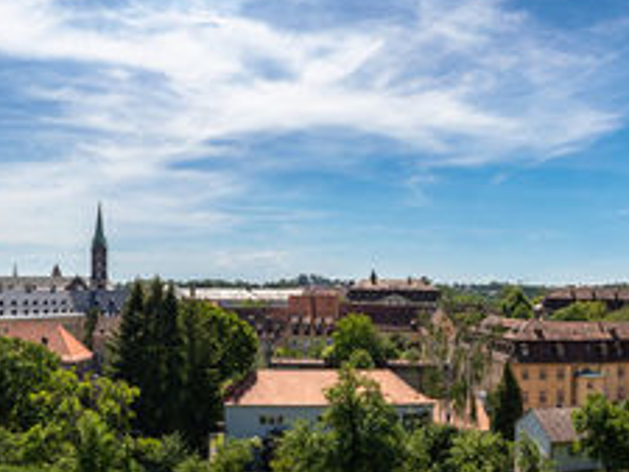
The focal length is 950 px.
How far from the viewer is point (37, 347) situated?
2767 inches

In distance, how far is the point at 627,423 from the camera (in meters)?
48.7

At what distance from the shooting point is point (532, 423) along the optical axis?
189ft

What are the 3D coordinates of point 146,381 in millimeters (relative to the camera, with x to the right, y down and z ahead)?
(-10505, 9162, 60907)

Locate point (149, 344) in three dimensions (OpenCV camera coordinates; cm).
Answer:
(-1043, 694, 6136)

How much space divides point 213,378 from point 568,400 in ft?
95.2

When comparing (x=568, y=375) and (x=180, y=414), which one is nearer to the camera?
(x=180, y=414)

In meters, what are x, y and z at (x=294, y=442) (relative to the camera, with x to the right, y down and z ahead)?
(-0.91, 10.07, 47.00)

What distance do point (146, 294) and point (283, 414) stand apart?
12093 mm

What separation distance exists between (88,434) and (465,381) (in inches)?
1847

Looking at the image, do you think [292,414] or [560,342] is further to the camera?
[560,342]

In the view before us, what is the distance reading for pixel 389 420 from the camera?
41591mm

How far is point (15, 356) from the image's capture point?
6533 cm

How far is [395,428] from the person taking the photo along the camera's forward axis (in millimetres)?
41855

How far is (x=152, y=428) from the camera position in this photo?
59.9 m

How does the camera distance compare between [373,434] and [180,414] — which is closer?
[373,434]

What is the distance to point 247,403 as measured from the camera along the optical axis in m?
62.1

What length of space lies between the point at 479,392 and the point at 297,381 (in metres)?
19.4

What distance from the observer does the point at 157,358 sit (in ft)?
200

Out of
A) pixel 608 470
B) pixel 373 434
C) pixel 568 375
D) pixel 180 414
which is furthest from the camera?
pixel 568 375

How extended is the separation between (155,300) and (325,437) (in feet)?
79.3

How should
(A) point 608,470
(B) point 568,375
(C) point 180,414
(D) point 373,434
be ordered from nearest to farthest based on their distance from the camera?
(D) point 373,434, (A) point 608,470, (C) point 180,414, (B) point 568,375

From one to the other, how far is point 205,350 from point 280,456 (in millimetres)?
13536
